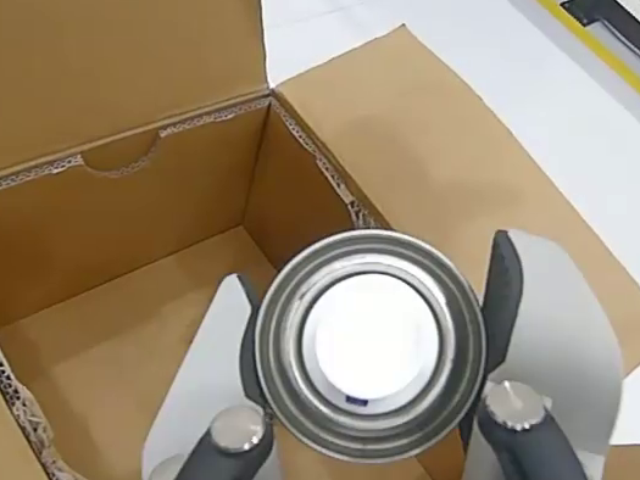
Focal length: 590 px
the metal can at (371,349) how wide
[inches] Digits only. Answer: 1.6
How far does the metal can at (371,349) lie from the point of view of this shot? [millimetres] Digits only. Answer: 105
